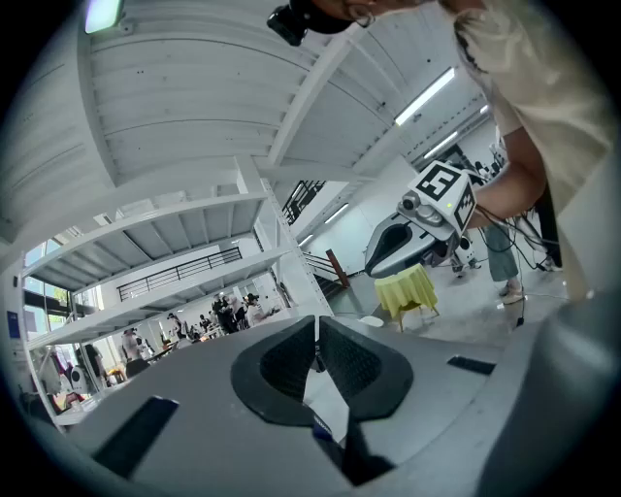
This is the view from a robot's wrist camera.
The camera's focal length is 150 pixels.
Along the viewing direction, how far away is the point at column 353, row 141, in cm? About 243 cm from the camera.
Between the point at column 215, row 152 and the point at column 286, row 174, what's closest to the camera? The point at column 215, row 152 is closer to the camera.
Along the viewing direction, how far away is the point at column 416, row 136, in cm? It's about 307 cm away.
